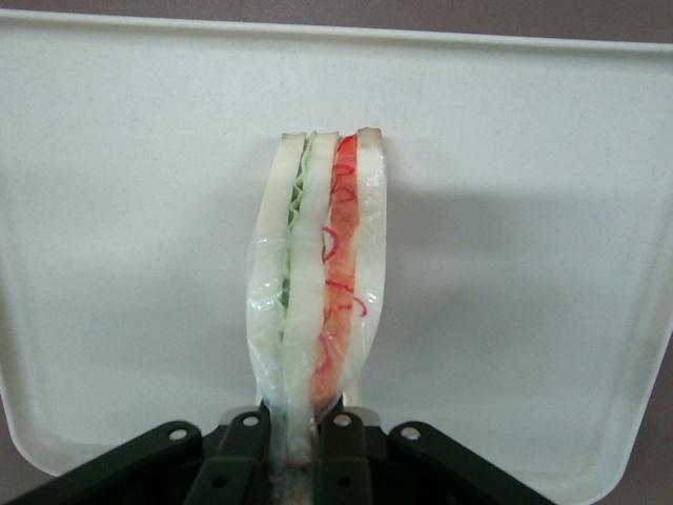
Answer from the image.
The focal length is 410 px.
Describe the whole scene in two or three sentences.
A sandwich in clear plastic wrap is seen over a white tray with rounded corners. It has white bread with a green layer and a reddish-orange layer between the slices. Black gripper parts reach in from the bottom edge and meet at the lower end of the wrapper.
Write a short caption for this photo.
Wrapped sandwich above a white tray
If I'm looking through this camera, how far away is the spot at column 510, row 53? (in centimetres) A rough figure will do.
Depth: 19 centimetres.
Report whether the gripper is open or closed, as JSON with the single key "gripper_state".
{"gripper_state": "closed"}
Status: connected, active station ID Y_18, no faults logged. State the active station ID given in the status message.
The active station ID is Y_18.
